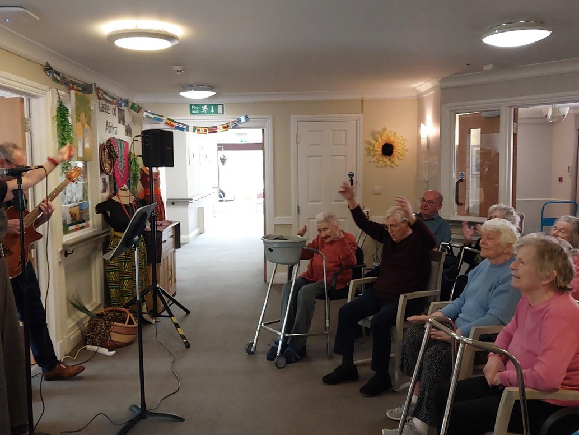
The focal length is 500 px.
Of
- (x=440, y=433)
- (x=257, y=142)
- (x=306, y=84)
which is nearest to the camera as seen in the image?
(x=440, y=433)

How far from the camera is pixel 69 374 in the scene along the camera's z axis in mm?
3449

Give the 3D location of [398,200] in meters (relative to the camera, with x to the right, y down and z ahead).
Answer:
(0.75, -0.12, 3.42)

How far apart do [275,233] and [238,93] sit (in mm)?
1792

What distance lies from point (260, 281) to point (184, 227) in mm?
3581

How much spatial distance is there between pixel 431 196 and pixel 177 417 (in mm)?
2997

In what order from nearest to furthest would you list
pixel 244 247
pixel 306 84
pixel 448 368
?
pixel 448 368, pixel 306 84, pixel 244 247

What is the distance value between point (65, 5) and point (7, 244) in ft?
4.67

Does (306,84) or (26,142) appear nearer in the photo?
(26,142)

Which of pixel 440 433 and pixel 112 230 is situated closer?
pixel 440 433

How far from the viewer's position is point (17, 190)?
2.48 metres

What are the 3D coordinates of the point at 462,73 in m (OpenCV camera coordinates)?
(1.72, -1.43, 4.97)

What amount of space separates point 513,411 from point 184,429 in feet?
5.68

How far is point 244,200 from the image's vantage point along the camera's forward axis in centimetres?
1694

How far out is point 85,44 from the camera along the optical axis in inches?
136

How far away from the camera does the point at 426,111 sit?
579 cm

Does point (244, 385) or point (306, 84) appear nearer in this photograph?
point (244, 385)

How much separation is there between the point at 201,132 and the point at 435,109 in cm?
283

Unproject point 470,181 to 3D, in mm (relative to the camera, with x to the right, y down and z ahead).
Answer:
(1936, -382, 5378)

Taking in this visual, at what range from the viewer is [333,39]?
11.3 ft

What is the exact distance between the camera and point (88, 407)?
3066mm

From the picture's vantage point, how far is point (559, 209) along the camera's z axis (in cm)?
901

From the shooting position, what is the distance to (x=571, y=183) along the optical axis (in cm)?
906
